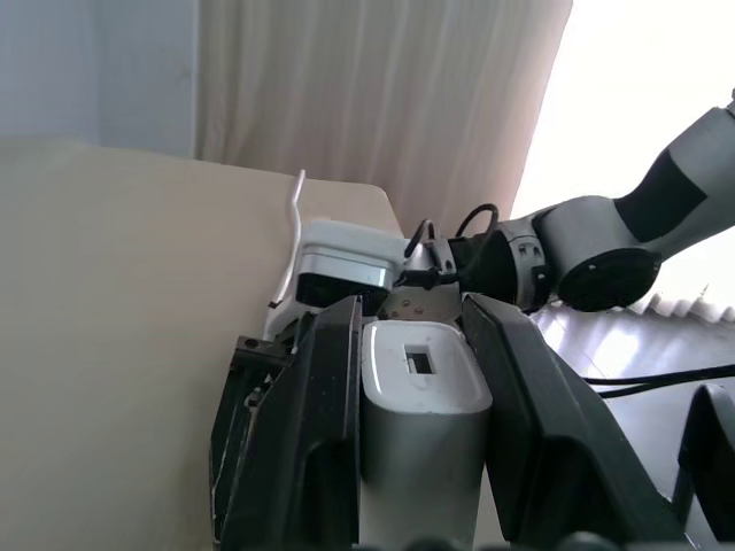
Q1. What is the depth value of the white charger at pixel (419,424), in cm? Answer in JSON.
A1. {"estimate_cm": 6.9}

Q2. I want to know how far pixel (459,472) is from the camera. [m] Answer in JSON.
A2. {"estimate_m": 0.073}

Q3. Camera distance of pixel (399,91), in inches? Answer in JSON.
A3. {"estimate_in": 55.4}

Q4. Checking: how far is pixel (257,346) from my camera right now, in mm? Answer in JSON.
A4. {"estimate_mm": 224}

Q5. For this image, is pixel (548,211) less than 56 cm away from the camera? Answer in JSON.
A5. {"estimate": true}

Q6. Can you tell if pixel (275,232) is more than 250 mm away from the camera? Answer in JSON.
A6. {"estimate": true}

